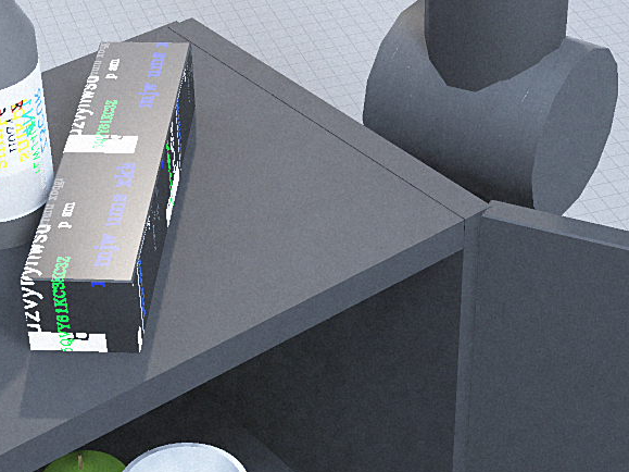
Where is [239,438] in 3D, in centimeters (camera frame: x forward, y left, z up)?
(100.7, 4.7, -12.6)

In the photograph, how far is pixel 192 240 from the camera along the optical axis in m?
0.734

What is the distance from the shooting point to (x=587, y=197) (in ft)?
4.079

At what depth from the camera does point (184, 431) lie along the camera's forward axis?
1014 mm

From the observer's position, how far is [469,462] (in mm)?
839

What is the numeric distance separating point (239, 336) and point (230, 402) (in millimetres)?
342

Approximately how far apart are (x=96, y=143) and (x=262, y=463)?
1.056 ft

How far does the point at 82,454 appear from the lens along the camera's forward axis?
919mm

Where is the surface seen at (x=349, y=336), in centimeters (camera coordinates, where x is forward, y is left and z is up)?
(86.9, -1.9, -5.4)

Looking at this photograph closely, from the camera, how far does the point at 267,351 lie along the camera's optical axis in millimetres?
951

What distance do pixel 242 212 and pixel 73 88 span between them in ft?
0.482

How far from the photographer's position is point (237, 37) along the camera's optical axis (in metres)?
1.454

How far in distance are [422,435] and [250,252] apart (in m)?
0.177

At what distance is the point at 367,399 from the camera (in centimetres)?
87.9

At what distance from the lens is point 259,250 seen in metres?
0.728

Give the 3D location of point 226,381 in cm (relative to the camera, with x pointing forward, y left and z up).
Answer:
(101.0, 5.5, -9.0)
